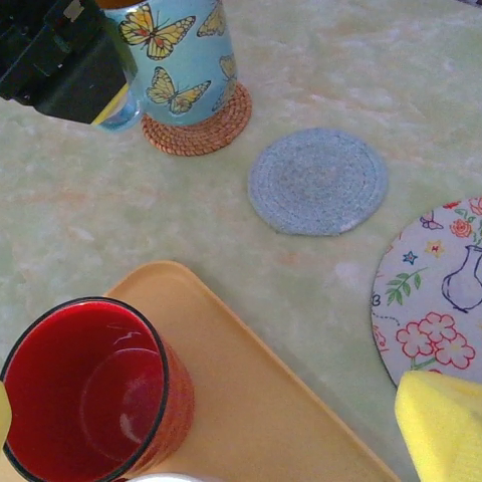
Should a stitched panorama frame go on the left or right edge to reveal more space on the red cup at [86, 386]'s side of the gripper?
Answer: left
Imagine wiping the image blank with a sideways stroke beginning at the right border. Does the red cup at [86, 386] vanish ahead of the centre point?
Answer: no
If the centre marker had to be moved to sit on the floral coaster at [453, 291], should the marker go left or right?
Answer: right
